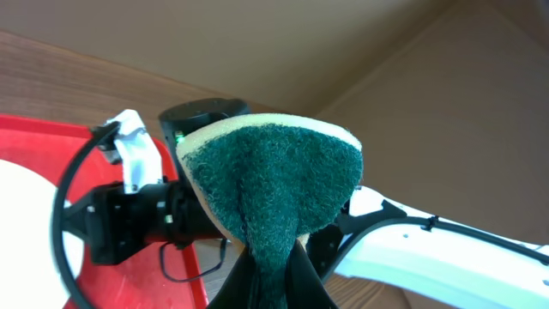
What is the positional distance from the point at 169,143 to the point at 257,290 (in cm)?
16.3

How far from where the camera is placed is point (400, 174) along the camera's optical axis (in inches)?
34.88

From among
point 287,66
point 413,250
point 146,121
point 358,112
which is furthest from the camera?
point 358,112

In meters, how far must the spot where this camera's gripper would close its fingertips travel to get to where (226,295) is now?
0.04

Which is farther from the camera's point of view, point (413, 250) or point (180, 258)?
point (180, 258)

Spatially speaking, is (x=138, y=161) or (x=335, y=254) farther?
(x=138, y=161)

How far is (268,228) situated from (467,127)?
2.967 feet

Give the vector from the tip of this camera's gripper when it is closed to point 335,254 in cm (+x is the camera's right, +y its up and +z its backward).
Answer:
(4.7, -4.1, -11.4)

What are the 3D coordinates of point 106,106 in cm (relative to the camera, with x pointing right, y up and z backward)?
(-30.3, 8.7, -49.6)

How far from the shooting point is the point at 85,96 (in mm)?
477

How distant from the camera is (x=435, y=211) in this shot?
0.81 metres

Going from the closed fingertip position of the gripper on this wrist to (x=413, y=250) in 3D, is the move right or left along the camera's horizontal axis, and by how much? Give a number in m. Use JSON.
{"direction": "right", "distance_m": 0.104}

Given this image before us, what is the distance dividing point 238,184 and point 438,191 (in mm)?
895

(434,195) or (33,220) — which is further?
(434,195)

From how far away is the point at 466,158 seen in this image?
0.78 metres

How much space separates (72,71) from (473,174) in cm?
97.4

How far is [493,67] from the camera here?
0.76 metres

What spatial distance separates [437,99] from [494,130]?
0.569 feet

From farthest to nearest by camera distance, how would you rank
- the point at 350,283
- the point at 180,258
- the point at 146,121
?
the point at 350,283 > the point at 146,121 > the point at 180,258

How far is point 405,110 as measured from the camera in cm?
89.8

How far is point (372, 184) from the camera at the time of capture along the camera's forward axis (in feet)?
3.08

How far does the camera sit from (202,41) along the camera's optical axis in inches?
23.90

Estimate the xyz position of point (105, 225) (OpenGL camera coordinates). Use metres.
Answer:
(-0.143, -0.059, -0.234)

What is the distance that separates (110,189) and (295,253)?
8.70 inches

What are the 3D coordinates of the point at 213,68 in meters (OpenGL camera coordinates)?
(-0.153, 0.215, -0.686)

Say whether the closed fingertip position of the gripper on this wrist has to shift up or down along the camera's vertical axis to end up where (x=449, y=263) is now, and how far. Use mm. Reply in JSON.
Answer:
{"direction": "down", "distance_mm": 45}

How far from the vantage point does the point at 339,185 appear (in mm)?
81
